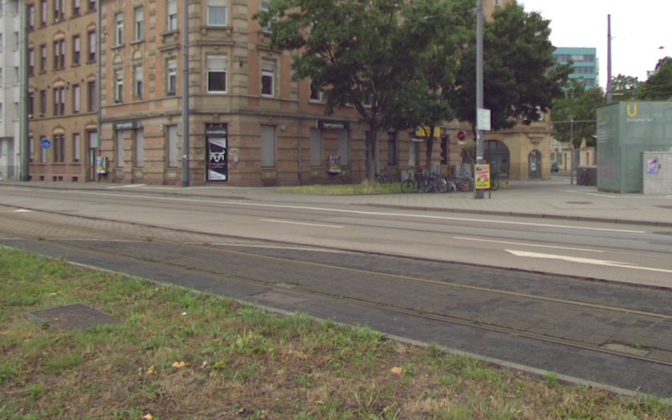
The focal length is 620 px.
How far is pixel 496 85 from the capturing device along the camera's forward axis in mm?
35903

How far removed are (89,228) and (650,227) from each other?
13.5 m

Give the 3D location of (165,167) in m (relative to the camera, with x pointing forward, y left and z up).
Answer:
(35.45, 9.67, 2.36)

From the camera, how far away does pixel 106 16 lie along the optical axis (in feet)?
129

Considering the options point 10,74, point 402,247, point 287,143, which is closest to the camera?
point 402,247

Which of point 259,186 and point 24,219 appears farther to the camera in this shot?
point 259,186

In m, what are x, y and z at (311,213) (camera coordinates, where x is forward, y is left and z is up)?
(19.23, 0.76, -0.09)

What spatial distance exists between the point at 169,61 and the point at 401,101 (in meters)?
13.7

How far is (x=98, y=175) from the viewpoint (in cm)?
4002

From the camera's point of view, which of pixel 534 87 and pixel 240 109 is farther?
pixel 534 87

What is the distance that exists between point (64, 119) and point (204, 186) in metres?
16.4

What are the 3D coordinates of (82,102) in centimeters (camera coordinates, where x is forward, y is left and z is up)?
(4202, 1721, 709)

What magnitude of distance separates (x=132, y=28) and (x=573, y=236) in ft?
105

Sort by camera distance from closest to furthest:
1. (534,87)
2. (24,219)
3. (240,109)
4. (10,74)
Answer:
(24,219), (240,109), (534,87), (10,74)

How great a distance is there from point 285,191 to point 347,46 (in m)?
7.40

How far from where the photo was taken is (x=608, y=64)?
47.1m

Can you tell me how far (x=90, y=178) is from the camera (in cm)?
4211

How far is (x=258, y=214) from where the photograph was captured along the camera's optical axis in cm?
1894

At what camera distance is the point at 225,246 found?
36.6 feet

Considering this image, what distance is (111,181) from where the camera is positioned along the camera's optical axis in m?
39.7

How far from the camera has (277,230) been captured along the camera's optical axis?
14.2 meters

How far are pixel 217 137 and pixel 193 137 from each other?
4.13 feet

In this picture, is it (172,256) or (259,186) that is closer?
(172,256)
